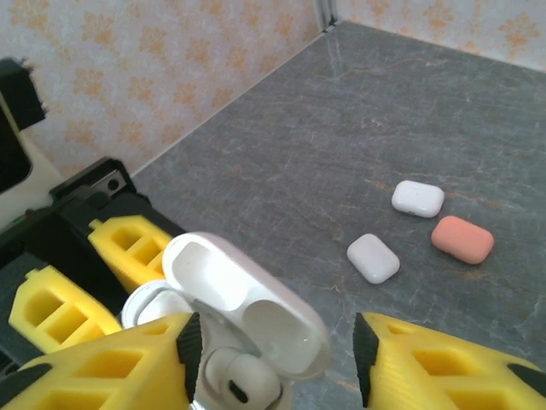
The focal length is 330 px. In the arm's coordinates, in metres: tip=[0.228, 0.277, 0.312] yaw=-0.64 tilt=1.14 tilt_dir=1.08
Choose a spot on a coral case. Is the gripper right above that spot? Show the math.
Coral case: at (462, 239)
Where the gripper would land: (283, 333)
Offset right in the picture ≈ 0.132 m
Offset up in the picture ≈ 0.167 m
Picture right, in the arm's axes = (cos(yaw), sin(yaw)) = (cos(-0.64), sin(-0.64)) = (0.802, -0.597)
Picture up, in the arm's axes = (-sin(yaw), cos(yaw)) = (0.597, 0.802)
Move = offset right × picture right + offset up × picture up = 0.132 × (0.802, -0.597) + 0.167 × (0.597, 0.802) = (0.206, 0.055) m
New position = tip + move = (0.228, 0.277) + (0.206, 0.055) = (0.434, 0.332) m
Length of the move = √(0.206² + 0.055²) = 0.213 m
Lined up (within 0.02 m)? 0.213 ≥ 0.02, so no
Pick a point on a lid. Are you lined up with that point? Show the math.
Lid: at (256, 299)
Where the gripper would land: (283, 333)
Offset right in the picture ≈ -0.005 m
Offset up in the picture ≈ 0.007 m
Picture right, in the arm's axes = (cos(yaw), sin(yaw)) = (cos(-0.64), sin(-0.64)) = (0.802, -0.597)
Picture up, in the arm's axes = (-sin(yaw), cos(yaw)) = (0.597, 0.802)
Move = offset right × picture right + offset up × picture up = -0.005 × (0.802, -0.597) + 0.007 × (0.597, 0.802) = (0.000, 0.009) m
New position = tip + move = (0.228, 0.277) + (0.000, 0.009) = (0.228, 0.286) m
Length of the move = √(0.000² + 0.009²) = 0.009 m
Lined up (within 0.02 m)? 0.009 < 0.02, so yes
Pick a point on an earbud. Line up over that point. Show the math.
Earbud: at (239, 380)
Where the gripper would land: (283, 333)
Offset right in the picture ≈ -0.012 m
Offset up in the picture ≈ -0.013 m
Picture right, in the arm's axes = (cos(yaw), sin(yaw)) = (cos(-0.64), sin(-0.64)) = (0.802, -0.597)
Picture up, in the arm's axes = (-sin(yaw), cos(yaw)) = (0.597, 0.802)
Move = offset right × picture right + offset up × picture up = -0.012 × (0.802, -0.597) + (-0.013) × (0.597, 0.802) = (-0.017, -0.003) m
New position = tip + move = (0.228, 0.277) + (-0.017, -0.003) = (0.211, 0.274) m
Length of the move = √((-0.017)² + (-0.003)²) = 0.017 m
Lined up to begin with (within 0.02 m)? 0.017 < 0.02, so yes
